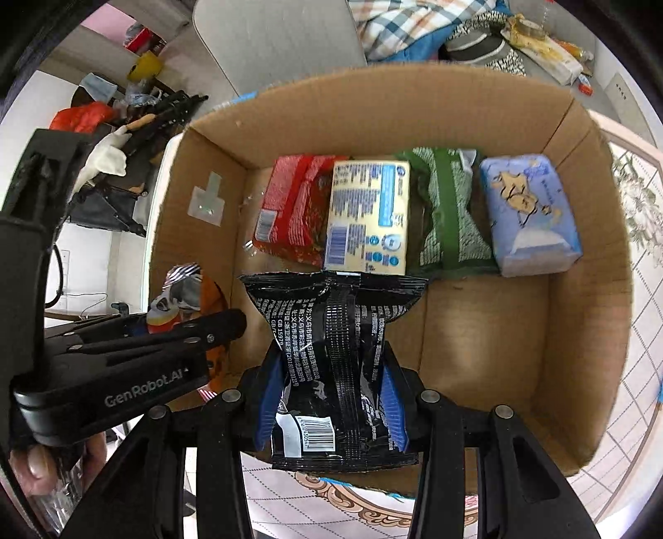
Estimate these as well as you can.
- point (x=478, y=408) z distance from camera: 0.179 m.
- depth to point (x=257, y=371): 0.090 m.
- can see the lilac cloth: NO.
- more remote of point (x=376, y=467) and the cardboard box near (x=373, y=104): The cardboard box near (x=373, y=104).
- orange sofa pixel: No orange sofa visible.
